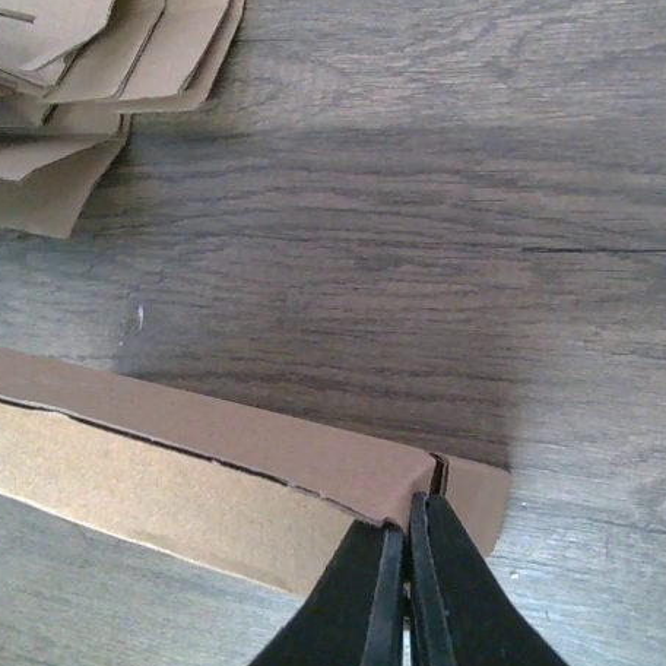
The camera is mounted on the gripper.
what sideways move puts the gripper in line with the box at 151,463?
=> The TCP must translate sideways to align with the box at 151,463, by 0.049 metres left.
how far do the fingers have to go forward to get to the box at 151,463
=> In the pointing direction, the distance still to close between the jaws and the box at 151,463 is 0.015 metres.
